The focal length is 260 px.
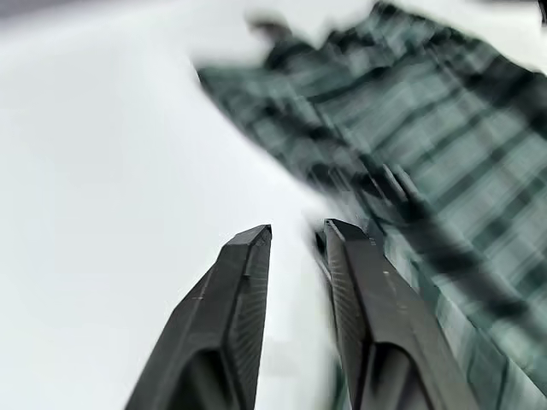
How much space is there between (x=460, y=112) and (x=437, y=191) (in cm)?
13.1

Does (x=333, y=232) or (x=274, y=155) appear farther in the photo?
(x=274, y=155)

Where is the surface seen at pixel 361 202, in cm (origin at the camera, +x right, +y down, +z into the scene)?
(7.7, -1.6, 23.7)

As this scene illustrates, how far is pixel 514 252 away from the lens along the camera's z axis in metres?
0.227

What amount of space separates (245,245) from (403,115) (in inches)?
11.35

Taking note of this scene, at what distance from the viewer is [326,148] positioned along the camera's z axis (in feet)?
0.840

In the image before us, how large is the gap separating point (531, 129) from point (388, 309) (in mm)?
387

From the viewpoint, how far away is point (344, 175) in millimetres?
245

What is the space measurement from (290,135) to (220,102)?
0.083 m

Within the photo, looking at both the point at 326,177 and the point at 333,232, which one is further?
the point at 326,177

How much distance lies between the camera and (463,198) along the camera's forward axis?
247 millimetres

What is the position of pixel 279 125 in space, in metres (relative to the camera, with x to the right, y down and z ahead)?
(0.000, -0.096, 0.265)

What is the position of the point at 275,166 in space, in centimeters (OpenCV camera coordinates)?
(-0.3, -5.1, 24.7)

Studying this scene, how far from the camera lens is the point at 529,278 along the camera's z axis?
0.711 feet

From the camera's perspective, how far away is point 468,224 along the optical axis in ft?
0.770

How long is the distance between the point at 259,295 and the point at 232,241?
0.71 inches

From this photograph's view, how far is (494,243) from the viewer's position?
0.751 feet

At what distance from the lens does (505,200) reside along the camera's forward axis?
250 millimetres

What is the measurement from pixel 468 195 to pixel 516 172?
0.072 m

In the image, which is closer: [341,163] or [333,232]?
[333,232]

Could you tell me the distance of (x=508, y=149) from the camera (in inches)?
11.11
